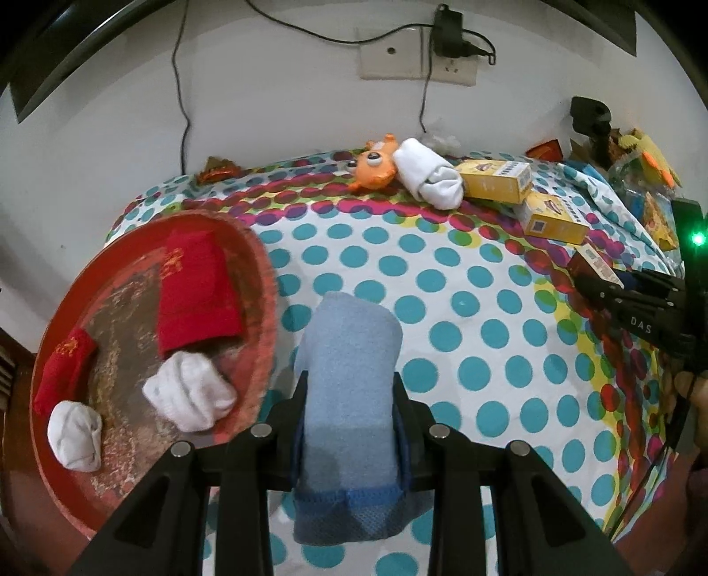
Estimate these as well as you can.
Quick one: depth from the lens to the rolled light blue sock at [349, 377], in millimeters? about 90 millimeters
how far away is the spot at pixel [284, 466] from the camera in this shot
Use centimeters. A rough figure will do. about 6 centimeters
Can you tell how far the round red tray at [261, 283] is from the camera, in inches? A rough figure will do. about 7 inches
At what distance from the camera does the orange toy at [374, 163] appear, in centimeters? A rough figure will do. about 25 centimeters
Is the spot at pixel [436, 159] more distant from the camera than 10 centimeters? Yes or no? yes
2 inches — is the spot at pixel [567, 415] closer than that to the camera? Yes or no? no
